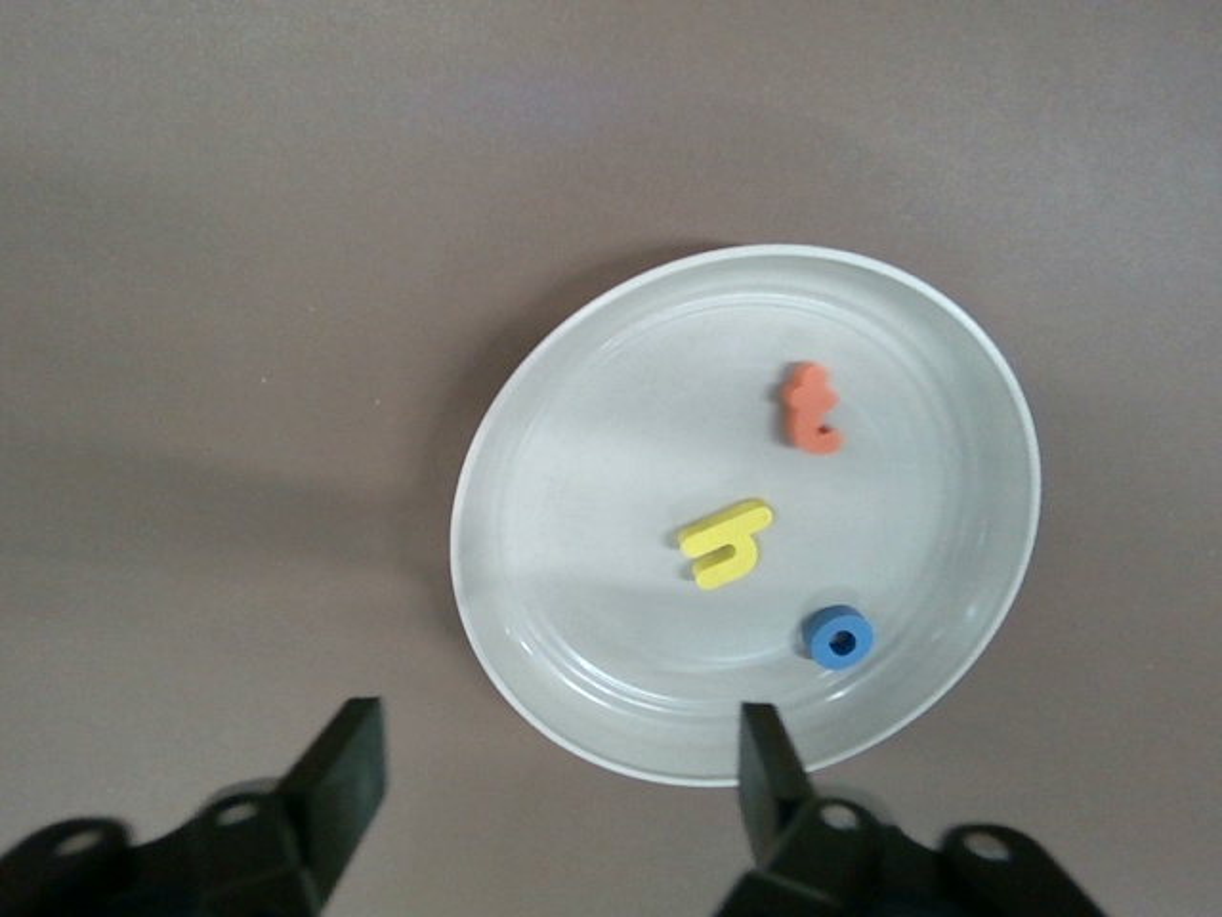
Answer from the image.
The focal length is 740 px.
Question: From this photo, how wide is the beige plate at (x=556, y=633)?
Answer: About 196 millimeters.

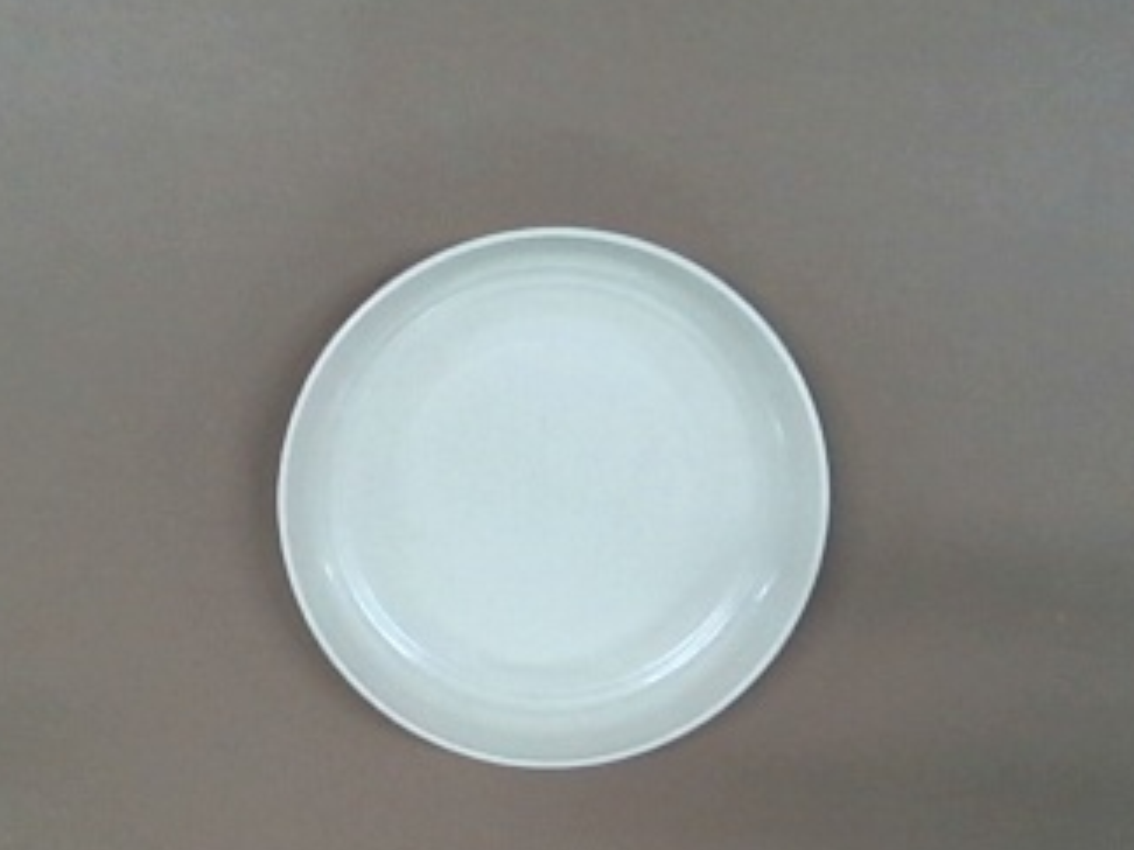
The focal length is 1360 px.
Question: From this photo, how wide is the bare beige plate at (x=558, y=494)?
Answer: About 200 millimeters.

